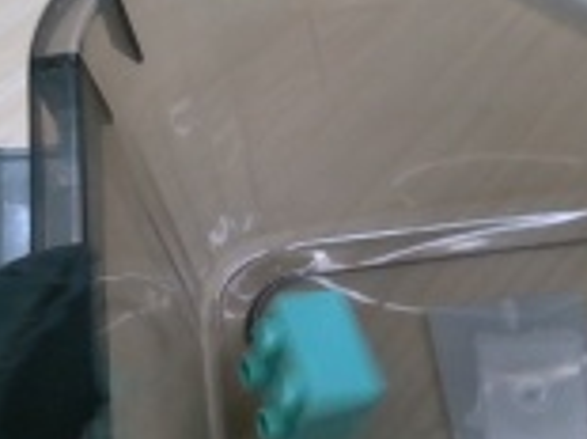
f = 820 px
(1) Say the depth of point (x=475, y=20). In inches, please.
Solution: Approx. 8.1 inches.
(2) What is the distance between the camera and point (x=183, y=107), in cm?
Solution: Approx. 20.8 centimeters.
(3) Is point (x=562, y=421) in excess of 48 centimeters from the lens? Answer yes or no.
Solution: No.
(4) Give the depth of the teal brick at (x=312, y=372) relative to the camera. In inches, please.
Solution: Approx. 8.6 inches.
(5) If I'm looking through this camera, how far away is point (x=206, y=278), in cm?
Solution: Approx. 27.1 centimeters.
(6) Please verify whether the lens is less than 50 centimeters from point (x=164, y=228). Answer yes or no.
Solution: Yes.
